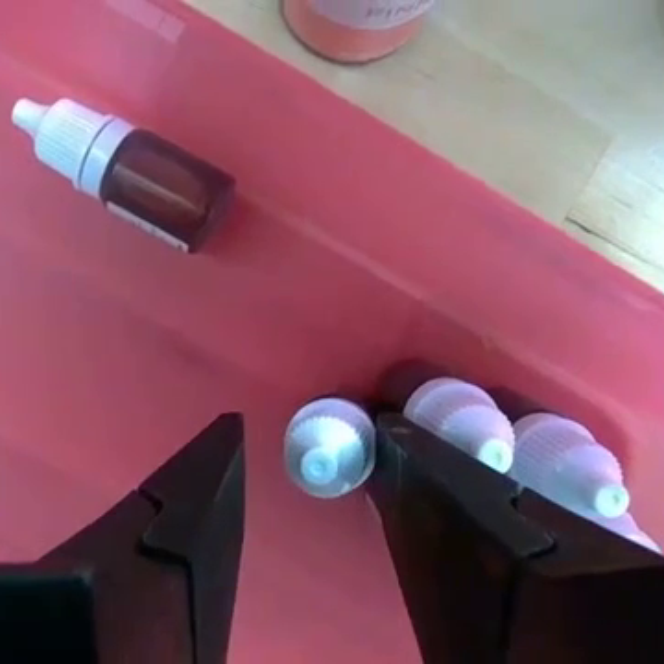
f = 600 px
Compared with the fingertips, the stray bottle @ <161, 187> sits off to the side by 1.2 in to the left.
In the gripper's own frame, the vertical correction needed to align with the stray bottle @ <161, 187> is 1.6 in up.
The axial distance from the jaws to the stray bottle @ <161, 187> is 1.2 in.
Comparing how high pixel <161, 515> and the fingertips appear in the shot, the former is lower.
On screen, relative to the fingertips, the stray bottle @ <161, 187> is higher.
